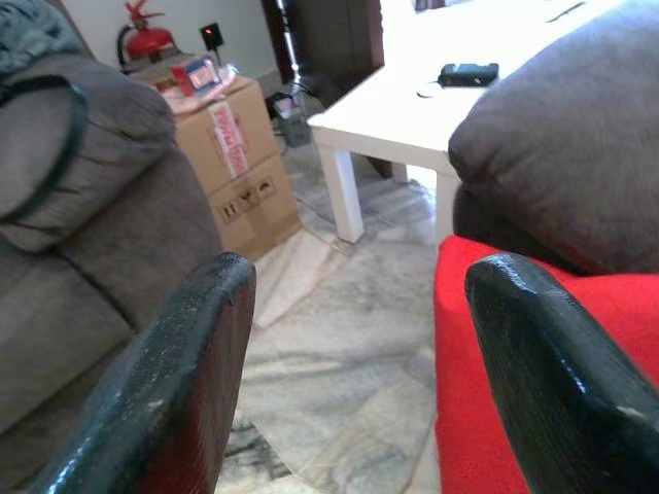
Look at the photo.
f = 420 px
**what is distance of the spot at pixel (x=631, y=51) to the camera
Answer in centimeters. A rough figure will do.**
37 cm

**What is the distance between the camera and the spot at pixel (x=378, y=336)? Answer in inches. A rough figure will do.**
34 in

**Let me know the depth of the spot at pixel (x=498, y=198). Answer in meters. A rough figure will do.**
0.37 m

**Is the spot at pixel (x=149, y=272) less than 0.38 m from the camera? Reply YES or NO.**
NO

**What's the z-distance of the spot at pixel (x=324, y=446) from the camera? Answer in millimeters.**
739 mm

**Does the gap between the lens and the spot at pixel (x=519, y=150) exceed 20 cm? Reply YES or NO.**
YES

